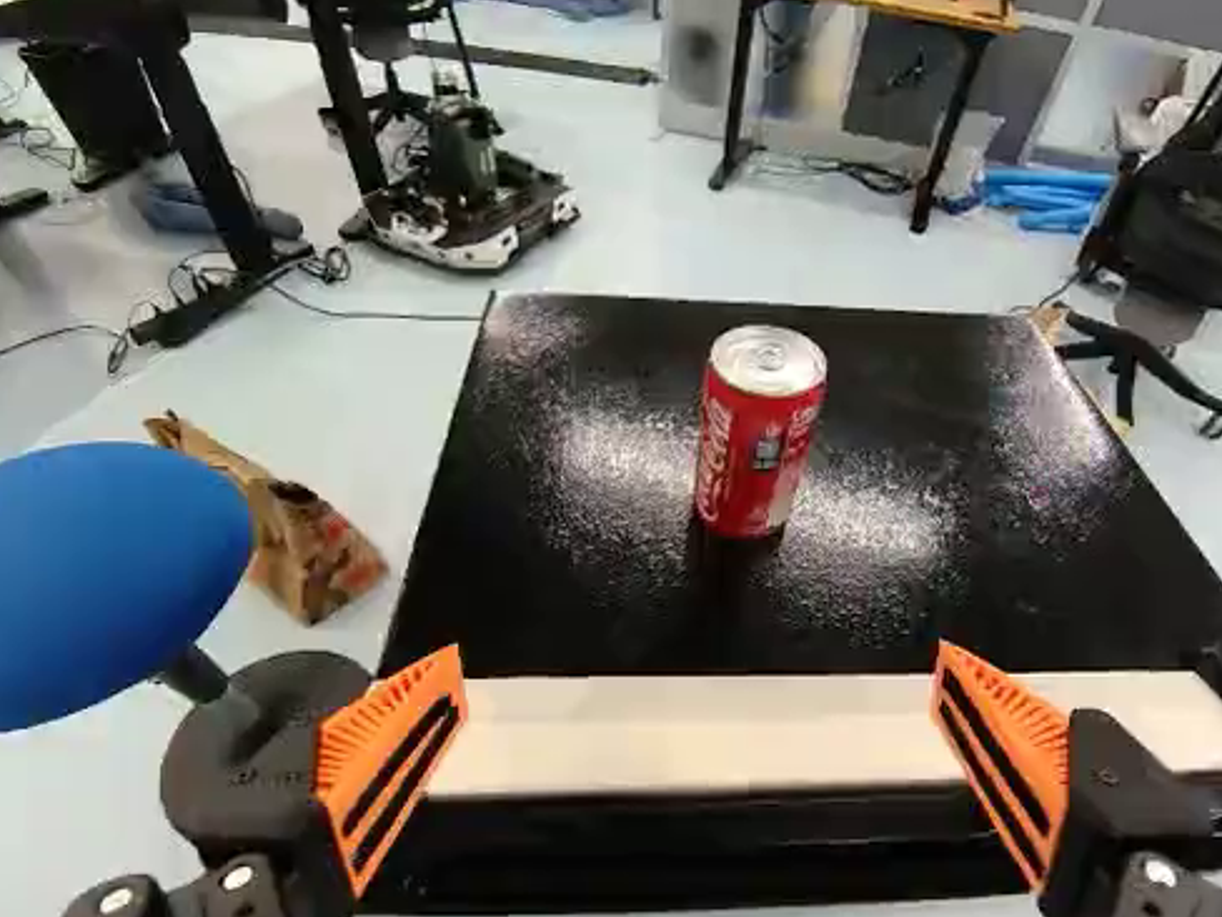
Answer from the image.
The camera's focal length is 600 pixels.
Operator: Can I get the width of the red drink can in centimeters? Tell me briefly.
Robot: Somewhere near 5.3 cm.
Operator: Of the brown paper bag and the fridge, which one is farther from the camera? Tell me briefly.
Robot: The brown paper bag is deeper.
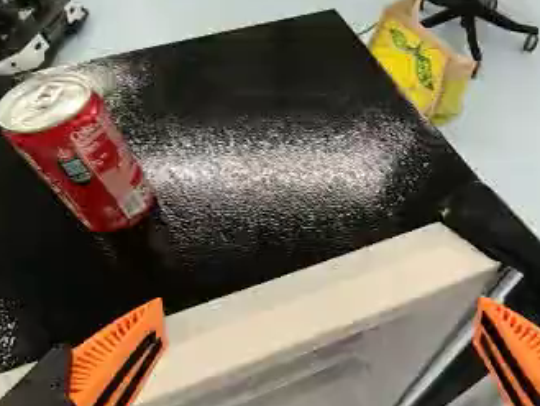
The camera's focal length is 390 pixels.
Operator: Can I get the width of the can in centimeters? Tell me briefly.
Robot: Somewhere near 5.3 cm.
